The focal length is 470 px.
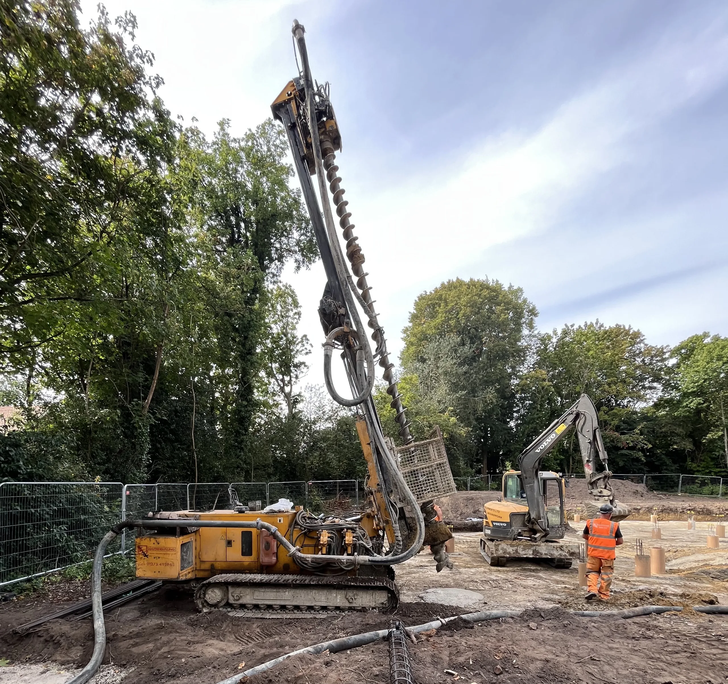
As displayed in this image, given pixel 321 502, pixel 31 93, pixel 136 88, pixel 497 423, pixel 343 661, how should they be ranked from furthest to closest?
pixel 497 423, pixel 321 502, pixel 136 88, pixel 31 93, pixel 343 661

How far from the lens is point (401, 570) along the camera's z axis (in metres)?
9.16

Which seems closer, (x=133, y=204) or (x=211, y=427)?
(x=133, y=204)

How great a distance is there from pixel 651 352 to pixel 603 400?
231 inches

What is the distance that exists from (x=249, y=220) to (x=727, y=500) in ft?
86.7

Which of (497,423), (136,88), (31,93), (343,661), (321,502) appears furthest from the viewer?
(497,423)

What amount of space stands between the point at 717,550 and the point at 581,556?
4.62 m

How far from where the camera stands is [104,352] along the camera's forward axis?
13930 mm

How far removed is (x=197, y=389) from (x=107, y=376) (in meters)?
4.56

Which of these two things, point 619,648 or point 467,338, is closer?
point 619,648

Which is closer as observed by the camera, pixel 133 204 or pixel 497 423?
pixel 133 204

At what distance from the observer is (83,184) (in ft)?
24.7

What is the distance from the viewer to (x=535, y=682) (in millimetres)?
3908

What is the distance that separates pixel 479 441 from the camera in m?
30.4

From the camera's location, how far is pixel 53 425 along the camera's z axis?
39.7 feet

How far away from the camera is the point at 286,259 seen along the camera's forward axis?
22641 millimetres

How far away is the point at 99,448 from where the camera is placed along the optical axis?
42.7ft

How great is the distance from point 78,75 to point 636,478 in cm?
3034

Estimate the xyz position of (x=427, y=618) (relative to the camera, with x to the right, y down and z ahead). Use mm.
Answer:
(758, 3305, 5684)

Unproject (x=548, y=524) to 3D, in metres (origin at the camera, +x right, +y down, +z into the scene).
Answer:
(3.78, 3.74, 9.70)

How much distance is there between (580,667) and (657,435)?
32291 mm

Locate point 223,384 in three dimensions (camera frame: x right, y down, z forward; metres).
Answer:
(-5.77, 1.76, 19.55)

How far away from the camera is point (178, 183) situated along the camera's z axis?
9.66 metres
